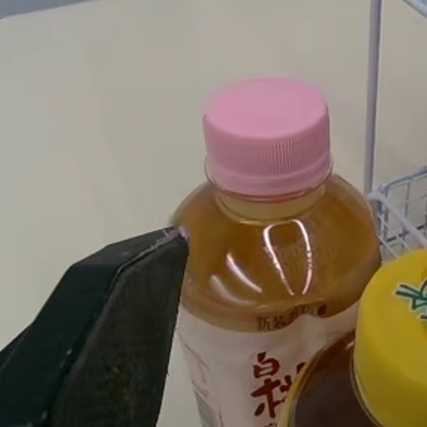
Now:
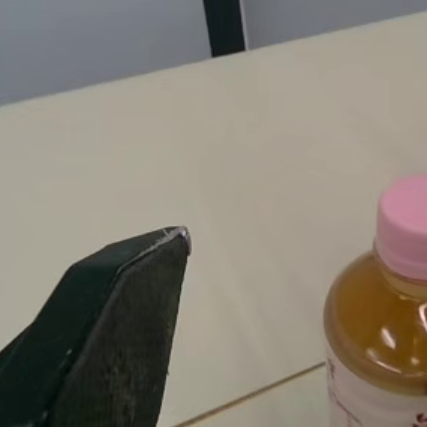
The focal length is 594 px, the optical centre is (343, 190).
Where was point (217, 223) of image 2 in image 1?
[120, 161]
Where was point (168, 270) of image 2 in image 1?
on the gripper
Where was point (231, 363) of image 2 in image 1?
hidden
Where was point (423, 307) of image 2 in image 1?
[267, 231]
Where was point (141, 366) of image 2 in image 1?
on the gripper
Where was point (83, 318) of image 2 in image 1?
on the gripper
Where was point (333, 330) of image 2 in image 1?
hidden
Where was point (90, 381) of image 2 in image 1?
on the gripper
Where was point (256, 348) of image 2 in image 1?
hidden
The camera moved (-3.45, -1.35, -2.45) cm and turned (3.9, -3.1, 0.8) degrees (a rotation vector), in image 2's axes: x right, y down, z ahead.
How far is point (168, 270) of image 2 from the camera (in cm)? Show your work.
Same point in image 1: it moves with the camera, so can't triangulate
Depth ≈ 8.9 cm
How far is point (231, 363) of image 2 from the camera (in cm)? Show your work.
Same point in image 1: hidden, so can't triangulate
Depth ≈ 31.1 cm
